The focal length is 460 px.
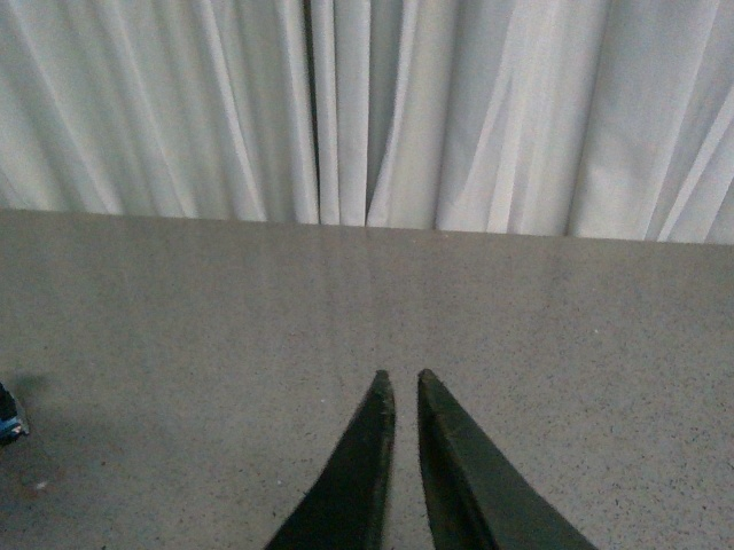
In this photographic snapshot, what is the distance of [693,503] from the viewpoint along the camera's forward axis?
299 mm

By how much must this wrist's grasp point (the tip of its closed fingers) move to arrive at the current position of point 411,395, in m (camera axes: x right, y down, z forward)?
(0.029, 0.075, 0.285)

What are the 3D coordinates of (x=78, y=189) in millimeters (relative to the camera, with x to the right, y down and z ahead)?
(-474, -149, 743)

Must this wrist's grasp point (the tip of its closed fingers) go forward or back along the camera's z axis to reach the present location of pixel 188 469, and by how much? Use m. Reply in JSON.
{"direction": "forward", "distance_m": 0.232}

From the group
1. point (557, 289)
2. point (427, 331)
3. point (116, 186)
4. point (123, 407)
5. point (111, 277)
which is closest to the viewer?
point (123, 407)

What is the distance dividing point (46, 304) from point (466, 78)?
1.810 ft

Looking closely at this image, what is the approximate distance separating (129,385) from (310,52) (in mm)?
425

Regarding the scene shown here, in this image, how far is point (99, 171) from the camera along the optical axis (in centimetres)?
72.0

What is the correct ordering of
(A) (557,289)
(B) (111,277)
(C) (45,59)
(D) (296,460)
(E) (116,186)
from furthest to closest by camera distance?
1. (E) (116,186)
2. (C) (45,59)
3. (B) (111,277)
4. (A) (557,289)
5. (D) (296,460)

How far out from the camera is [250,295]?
52.8cm

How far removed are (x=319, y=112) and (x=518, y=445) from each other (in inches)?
17.58

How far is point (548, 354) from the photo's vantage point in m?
0.42

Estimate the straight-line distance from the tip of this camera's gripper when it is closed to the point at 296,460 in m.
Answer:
0.27

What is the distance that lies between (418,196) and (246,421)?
39.8 centimetres

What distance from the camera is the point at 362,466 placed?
6.8 centimetres

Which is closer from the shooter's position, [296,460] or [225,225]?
[296,460]

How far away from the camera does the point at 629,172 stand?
0.55 metres

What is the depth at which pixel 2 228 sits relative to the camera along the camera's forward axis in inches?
27.60

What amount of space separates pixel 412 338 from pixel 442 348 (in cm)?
3.2

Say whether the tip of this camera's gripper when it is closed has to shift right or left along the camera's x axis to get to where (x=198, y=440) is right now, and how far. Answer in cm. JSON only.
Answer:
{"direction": "left", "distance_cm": 13.9}

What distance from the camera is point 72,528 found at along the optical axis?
11.73 inches

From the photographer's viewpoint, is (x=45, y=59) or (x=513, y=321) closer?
(x=513, y=321)

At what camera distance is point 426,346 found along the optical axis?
0.44m

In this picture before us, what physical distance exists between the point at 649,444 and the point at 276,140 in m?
0.56

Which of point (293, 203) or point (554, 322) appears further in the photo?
point (293, 203)

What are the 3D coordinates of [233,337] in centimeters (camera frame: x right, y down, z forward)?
(-13.5, 5.8, 46.1)

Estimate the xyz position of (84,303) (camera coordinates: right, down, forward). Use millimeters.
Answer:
(-328, 26, 525)
